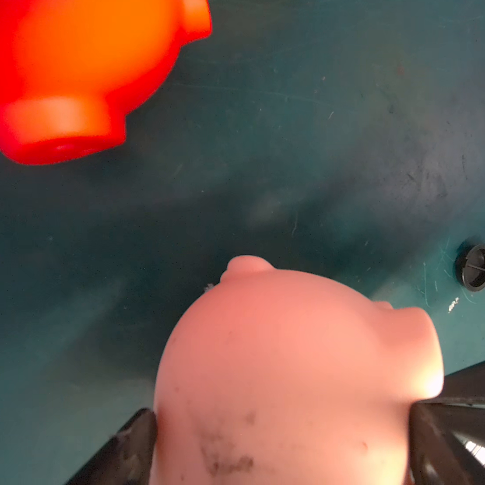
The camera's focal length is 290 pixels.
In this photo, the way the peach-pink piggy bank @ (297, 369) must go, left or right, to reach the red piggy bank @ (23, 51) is left.
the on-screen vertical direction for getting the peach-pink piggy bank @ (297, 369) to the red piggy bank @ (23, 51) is up
